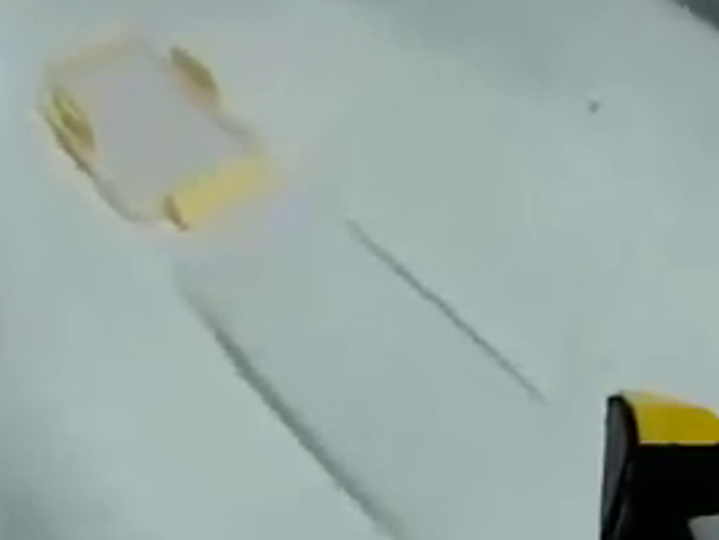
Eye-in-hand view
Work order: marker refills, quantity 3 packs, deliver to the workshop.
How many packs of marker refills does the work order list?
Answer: 3 packs
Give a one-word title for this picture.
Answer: Marks
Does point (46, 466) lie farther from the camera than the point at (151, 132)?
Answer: no
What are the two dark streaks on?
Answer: A pale, whitish surface
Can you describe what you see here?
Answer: A pale surface has two dark slanted streaks on it and a faint yellow-edged shape at the upper left, with a black and yellow object at the lower right edge.
